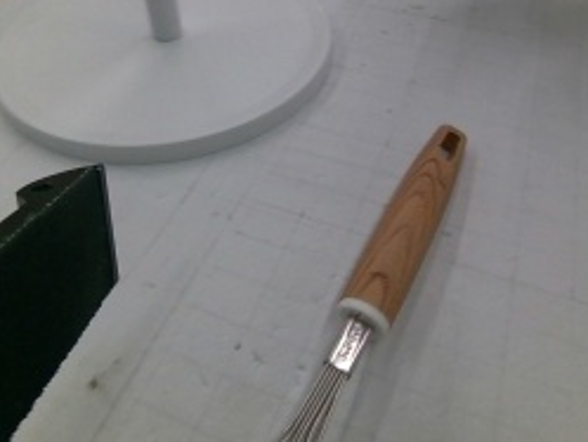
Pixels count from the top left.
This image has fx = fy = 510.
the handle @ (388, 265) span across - 23 millimeters
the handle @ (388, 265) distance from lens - 195 millimeters
